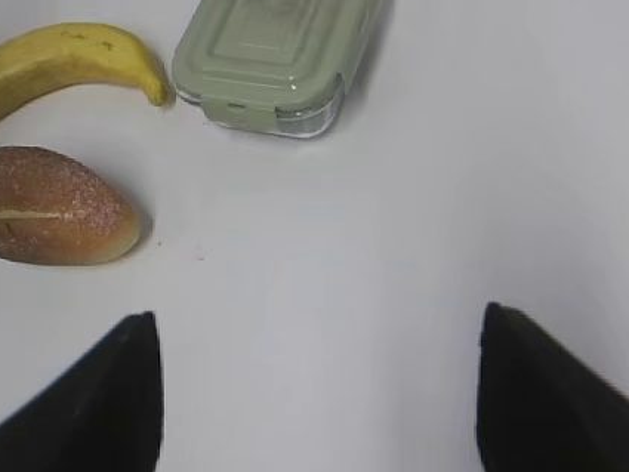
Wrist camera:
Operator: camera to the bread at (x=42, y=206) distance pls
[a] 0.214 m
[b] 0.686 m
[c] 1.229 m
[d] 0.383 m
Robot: d
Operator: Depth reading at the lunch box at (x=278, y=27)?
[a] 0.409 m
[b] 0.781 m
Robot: a
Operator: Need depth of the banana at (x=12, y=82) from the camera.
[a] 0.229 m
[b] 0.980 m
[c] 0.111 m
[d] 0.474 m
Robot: d
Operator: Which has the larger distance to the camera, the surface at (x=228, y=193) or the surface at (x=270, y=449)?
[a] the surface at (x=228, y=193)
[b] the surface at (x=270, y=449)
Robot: a
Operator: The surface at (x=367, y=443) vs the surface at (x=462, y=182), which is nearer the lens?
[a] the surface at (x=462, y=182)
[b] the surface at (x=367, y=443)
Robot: b
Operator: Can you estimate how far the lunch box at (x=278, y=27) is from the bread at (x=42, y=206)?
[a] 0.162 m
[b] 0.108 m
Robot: a
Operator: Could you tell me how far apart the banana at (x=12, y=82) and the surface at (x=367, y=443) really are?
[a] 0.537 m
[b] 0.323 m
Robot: b
